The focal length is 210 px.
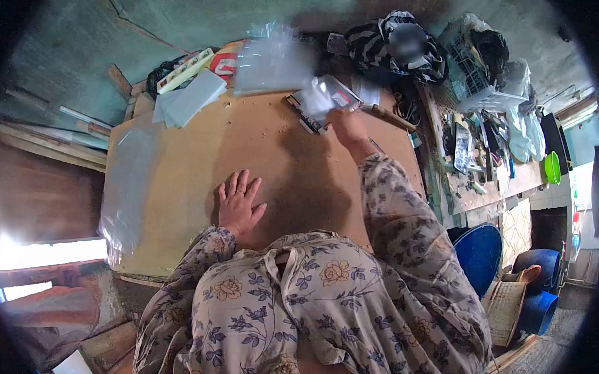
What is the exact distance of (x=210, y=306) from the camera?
18.1 centimetres

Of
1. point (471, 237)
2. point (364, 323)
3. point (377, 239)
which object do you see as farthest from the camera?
point (471, 237)

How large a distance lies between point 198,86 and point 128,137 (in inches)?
11.88

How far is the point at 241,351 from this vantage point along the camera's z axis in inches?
5.44

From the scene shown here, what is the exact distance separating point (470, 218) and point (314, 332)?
2.168 feet

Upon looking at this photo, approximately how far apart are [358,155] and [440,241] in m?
0.252

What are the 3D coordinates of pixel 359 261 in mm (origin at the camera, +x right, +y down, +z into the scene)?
(75, 93, 236)

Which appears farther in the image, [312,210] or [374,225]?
[312,210]

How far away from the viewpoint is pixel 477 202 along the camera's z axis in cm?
49.9

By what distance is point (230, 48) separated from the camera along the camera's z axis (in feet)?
1.743

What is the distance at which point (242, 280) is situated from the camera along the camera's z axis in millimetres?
213

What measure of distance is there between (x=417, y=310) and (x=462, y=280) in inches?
3.22

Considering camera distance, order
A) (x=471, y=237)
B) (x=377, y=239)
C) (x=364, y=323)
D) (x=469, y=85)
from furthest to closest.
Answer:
(x=471, y=237) → (x=469, y=85) → (x=377, y=239) → (x=364, y=323)

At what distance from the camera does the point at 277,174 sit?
20.12 inches

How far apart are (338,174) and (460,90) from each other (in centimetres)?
57.8

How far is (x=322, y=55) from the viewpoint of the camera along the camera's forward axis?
0.573 meters

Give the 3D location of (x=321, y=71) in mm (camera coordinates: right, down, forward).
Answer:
(72, -365, 573)

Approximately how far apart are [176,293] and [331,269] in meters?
0.226

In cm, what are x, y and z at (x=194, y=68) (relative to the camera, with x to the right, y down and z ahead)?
(-35.0, -40.2, 53.7)

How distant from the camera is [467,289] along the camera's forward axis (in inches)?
5.99

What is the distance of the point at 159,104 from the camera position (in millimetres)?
527

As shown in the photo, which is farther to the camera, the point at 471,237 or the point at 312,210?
the point at 471,237

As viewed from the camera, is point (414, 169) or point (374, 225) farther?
point (414, 169)
